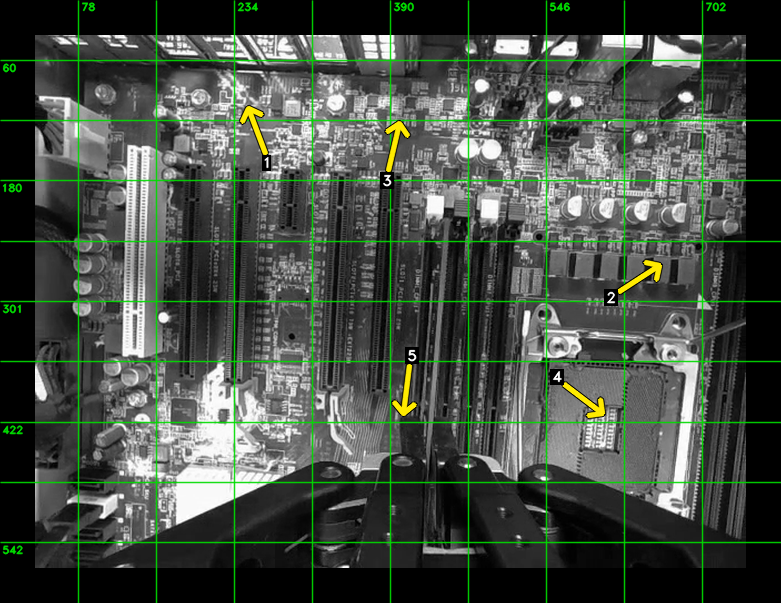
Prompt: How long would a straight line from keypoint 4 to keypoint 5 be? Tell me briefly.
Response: Looks like 0.084 m.

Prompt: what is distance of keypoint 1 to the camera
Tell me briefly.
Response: Depth: 0.183 m.

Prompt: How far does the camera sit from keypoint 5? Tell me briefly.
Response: 0.189 m or so.

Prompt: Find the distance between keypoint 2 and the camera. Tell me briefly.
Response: Keypoint 2 sits about 0.175 m away.

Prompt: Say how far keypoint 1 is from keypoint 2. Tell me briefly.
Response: It comes to 0.182 m.

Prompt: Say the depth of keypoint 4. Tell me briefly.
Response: Its depth is about 0.184 m.

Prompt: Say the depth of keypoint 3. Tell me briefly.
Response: Roughly 0.181 m.

